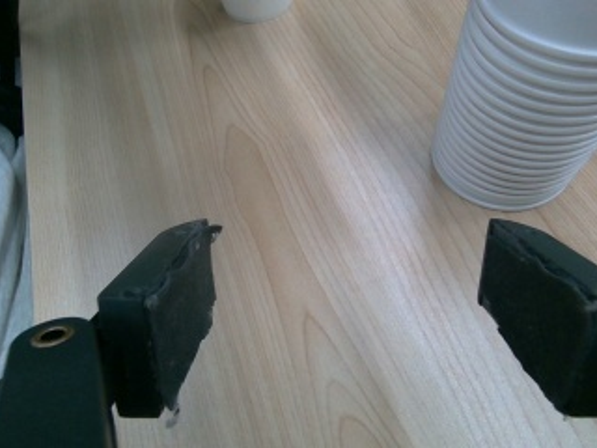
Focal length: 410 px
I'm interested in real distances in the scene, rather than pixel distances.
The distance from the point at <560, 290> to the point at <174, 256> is seven centimetres.
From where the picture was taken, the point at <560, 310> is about seven centimetres away.
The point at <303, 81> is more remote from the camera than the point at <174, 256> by eighteen centimetres.
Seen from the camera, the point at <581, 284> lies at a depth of seven centimetres.
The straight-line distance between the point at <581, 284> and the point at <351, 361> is twelve centimetres.
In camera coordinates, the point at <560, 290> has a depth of seven centimetres.
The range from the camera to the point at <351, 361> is eighteen centimetres.
